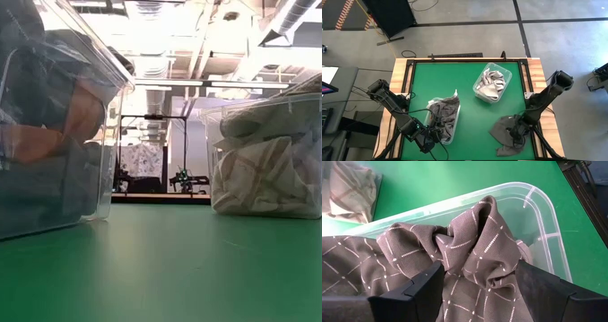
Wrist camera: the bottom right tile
In the end effector's own frame, reaching the checked towel at pixel (473,246) takes a move of 0.003 m left, 0.005 m up and 0.033 m forward.
